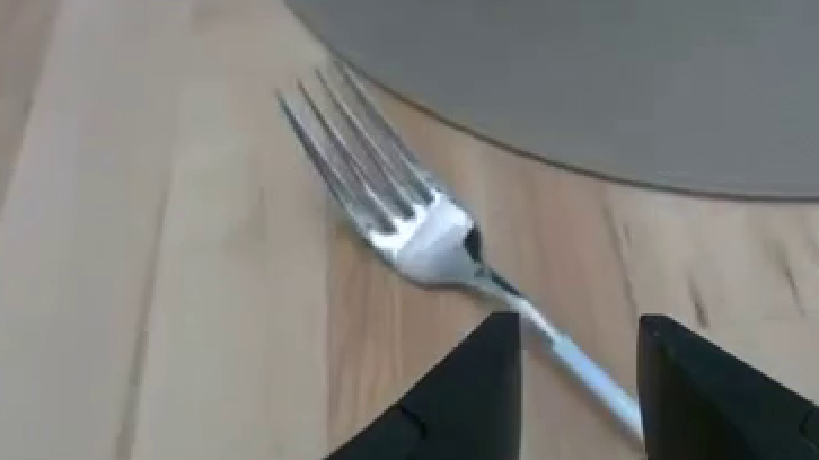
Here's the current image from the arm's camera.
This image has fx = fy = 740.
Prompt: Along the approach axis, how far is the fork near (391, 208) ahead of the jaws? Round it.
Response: 9 centimeters.

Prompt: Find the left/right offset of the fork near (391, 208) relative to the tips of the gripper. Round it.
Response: 4 centimeters left.

